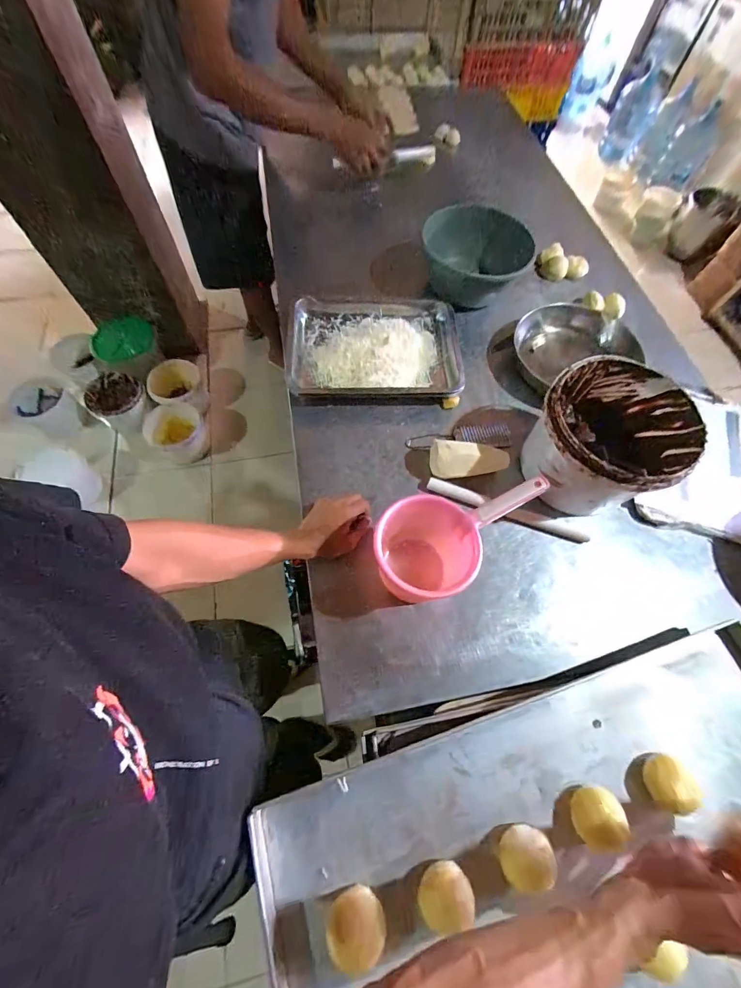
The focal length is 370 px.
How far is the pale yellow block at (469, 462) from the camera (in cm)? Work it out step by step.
Endpoints: (429, 457), (510, 462)
Physical span: about 14.3 cm
Apparent span = sqrt((510 - 429)^2 + (462 - 457)^2) = 81 px
Distance = focal length * physical span / apparent span = 370 * 14.3 / 81 = 65.3 cm
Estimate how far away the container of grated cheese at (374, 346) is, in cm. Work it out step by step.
Endpoints: (286, 344), (462, 359)
Physical span: about 36.6 cm
Apparent span = sqrt((462 - 286)^2 + (359 - 344)^2) = 177 px
Distance = focal length * physical span / apparent span = 370 * 36.6 / 177 = 76.5 cm
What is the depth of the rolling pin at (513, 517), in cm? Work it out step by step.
Endpoints: (427, 483), (589, 540)
Physical span: about 29.9 cm
Apparent span = sqrt((589 - 427)^2 + (540 - 483)^2) = 172 px
Distance = focal length * physical span / apparent span = 370 * 29.9 / 172 = 64.3 cm
